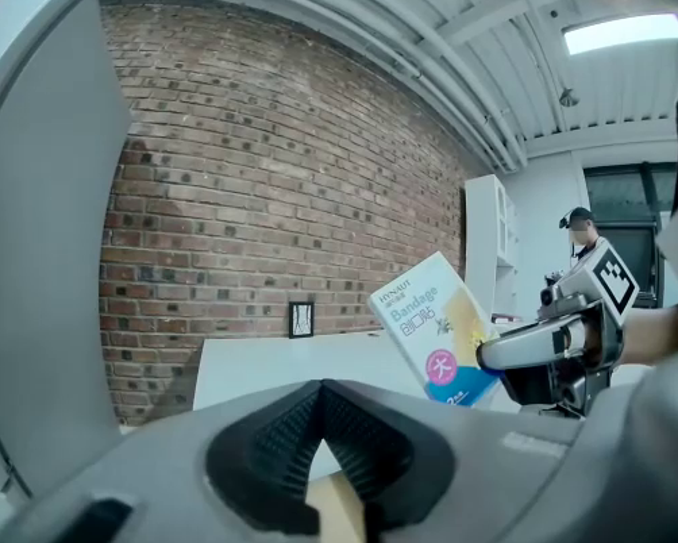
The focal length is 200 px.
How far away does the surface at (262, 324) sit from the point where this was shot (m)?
0.747 m
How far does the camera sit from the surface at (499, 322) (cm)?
138.3 cm
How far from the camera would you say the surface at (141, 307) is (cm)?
50.0 cm
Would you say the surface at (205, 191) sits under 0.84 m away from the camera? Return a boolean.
True
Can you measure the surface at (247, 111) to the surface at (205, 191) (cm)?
39.7 cm
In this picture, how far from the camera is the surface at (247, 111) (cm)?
67.9 cm
